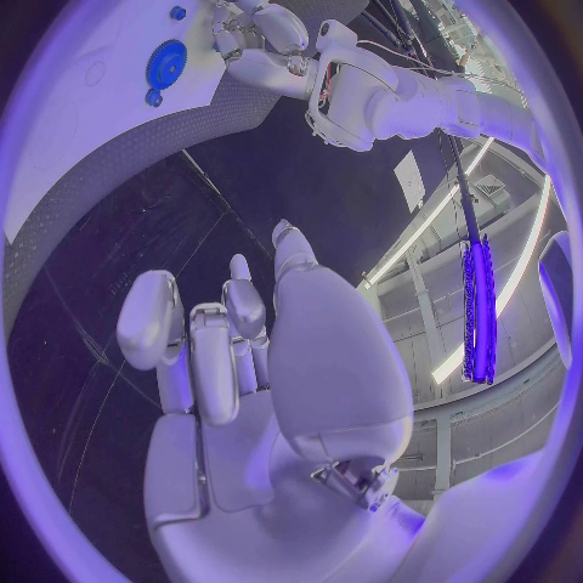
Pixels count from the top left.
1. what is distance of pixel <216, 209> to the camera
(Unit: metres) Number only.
0.811
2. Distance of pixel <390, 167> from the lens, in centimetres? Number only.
80.1
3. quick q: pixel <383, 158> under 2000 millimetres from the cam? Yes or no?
Yes.
